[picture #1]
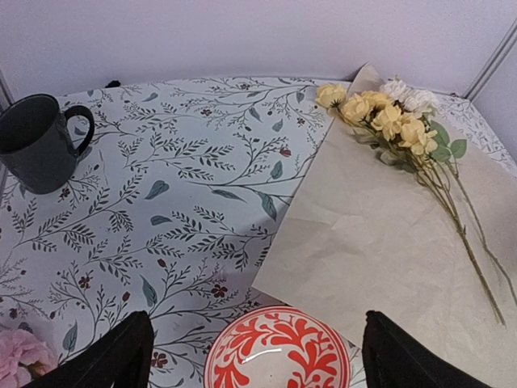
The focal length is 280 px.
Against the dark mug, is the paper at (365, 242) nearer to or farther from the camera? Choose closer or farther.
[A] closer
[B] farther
B
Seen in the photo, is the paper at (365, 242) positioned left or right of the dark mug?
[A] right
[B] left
A
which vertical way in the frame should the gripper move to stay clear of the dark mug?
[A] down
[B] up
A
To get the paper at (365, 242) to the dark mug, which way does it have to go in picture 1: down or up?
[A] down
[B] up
B
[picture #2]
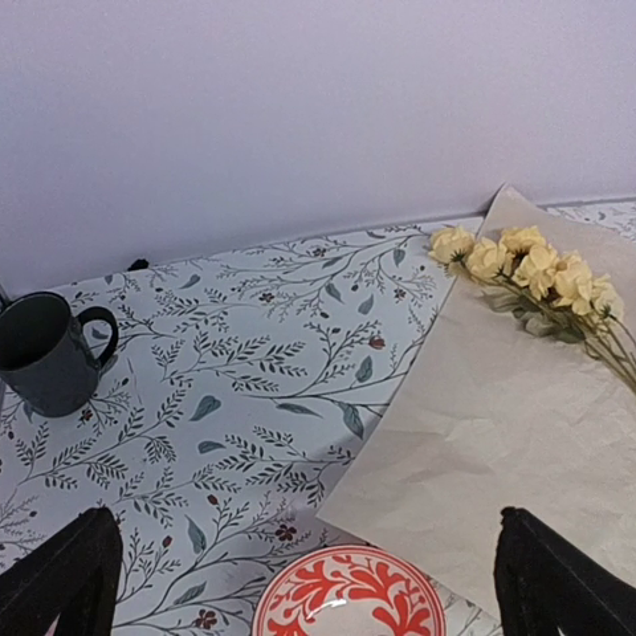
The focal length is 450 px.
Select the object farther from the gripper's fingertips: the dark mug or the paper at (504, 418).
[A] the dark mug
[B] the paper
A
